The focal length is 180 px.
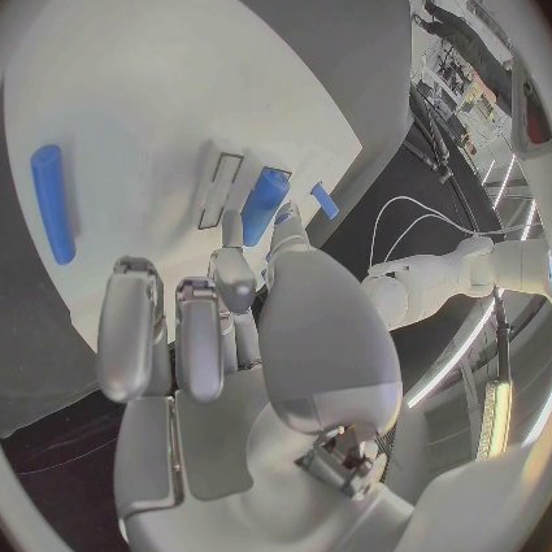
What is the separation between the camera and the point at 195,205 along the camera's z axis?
0.381ft

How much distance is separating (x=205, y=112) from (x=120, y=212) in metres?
0.069

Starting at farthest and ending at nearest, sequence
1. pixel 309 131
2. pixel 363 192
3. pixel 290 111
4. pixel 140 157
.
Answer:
pixel 363 192, pixel 309 131, pixel 290 111, pixel 140 157

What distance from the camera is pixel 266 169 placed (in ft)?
0.387

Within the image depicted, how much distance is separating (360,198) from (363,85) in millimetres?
503

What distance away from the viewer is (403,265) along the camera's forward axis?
29.8 cm

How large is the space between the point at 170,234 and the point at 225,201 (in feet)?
0.160

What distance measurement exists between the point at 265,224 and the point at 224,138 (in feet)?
0.227

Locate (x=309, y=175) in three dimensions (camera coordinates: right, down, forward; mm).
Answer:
(44, -101, 205)

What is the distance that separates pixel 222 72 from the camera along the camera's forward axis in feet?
0.206

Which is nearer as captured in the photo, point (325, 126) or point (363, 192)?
point (325, 126)

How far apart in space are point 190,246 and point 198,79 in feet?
0.376

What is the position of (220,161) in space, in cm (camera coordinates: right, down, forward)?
(-3.3, -5.5, 9.3)

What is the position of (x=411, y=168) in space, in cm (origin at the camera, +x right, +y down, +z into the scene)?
(51.7, -31.5, 49.8)

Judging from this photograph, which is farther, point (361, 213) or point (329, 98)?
point (361, 213)

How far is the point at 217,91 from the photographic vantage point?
0.070m

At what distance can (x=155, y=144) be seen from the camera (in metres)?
0.067

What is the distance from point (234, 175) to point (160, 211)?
0.180ft

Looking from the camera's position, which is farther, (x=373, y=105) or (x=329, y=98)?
(x=373, y=105)

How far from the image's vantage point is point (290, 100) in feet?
0.341

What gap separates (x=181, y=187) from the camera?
0.325 feet

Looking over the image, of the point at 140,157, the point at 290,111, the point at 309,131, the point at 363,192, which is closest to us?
the point at 140,157

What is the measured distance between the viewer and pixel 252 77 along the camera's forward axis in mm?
75
